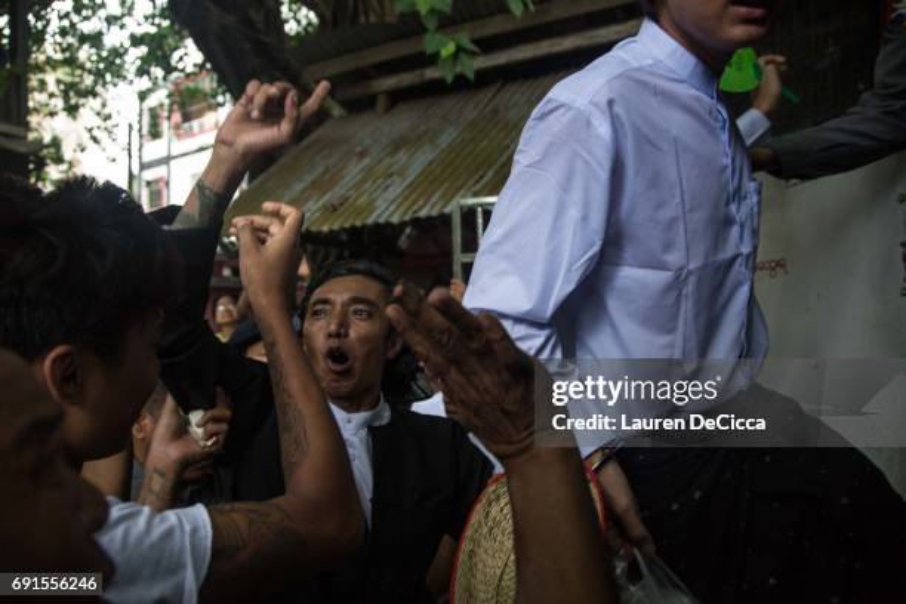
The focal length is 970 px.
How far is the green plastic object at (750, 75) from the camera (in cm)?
318.8
